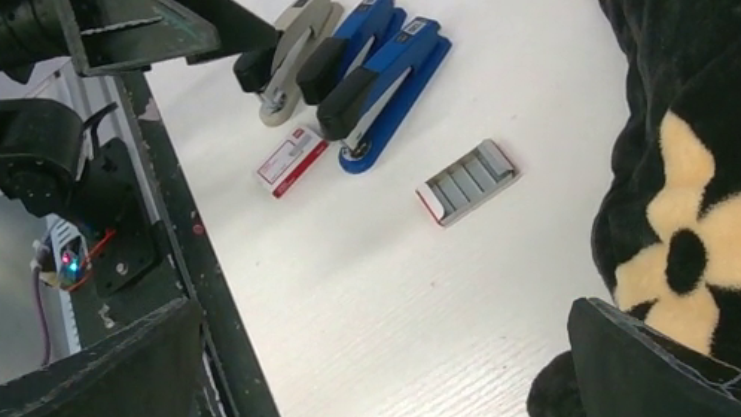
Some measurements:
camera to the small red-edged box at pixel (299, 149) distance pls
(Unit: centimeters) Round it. 59 centimeters from the camera.
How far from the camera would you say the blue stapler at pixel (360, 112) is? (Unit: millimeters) The depth is 533 millimeters.
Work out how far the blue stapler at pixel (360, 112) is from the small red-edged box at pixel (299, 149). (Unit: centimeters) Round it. About 8 centimeters apart.
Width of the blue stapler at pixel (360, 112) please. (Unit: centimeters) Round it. It's about 6 centimeters across.
